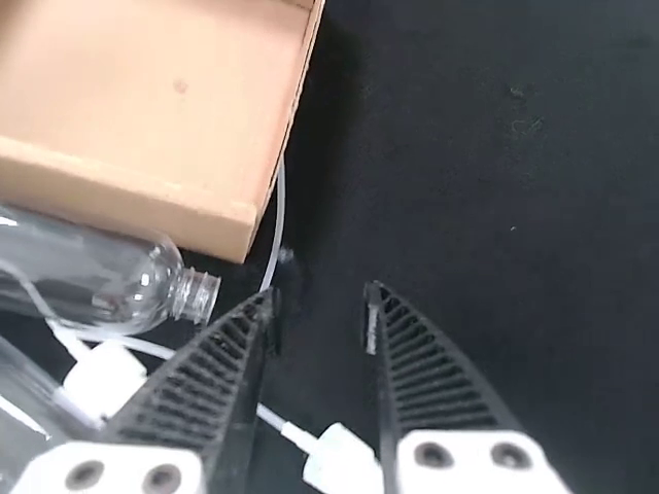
The depth of the spot at (345, 142) is 22.4 cm.
The depth of the spot at (509, 461) is 7.7 cm.
The depth of the spot at (155, 58) is 21.6 cm.
